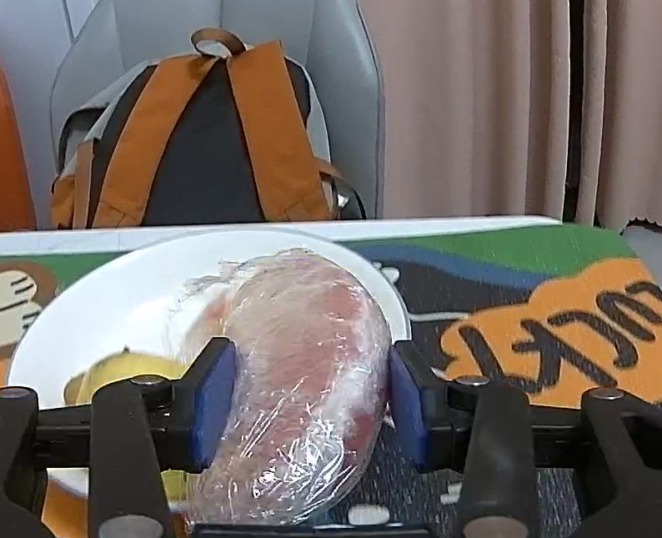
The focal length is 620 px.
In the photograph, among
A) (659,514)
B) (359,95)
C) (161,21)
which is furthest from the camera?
(161,21)

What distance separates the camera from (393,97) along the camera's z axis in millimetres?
1462

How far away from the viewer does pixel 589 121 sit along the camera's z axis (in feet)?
4.774

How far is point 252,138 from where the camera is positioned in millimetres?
669

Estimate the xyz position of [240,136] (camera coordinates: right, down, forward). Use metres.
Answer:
(-0.101, -0.148, 0.680)

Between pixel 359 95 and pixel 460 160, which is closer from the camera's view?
pixel 359 95

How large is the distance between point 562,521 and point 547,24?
1368 mm

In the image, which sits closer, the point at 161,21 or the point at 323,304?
the point at 323,304

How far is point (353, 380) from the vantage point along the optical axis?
0.122 meters

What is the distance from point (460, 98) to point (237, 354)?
4.714ft

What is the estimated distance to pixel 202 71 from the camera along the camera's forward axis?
72.1 centimetres

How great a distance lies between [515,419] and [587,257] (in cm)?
33.8

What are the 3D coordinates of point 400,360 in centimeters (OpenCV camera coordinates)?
(1.4, 1.8, 12.1)

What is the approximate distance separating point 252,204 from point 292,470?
56.4 centimetres

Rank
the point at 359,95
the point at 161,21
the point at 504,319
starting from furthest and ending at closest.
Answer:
1. the point at 161,21
2. the point at 359,95
3. the point at 504,319

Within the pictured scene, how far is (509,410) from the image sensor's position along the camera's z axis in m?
0.089

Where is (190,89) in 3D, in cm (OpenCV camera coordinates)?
(-16.9, -21.3, 71.2)

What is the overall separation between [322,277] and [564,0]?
4.605 ft

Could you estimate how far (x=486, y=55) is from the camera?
4.641ft

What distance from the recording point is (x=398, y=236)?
1.441ft

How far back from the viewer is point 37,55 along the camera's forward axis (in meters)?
0.974

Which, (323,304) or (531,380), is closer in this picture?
(323,304)

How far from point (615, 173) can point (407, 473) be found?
150.0cm
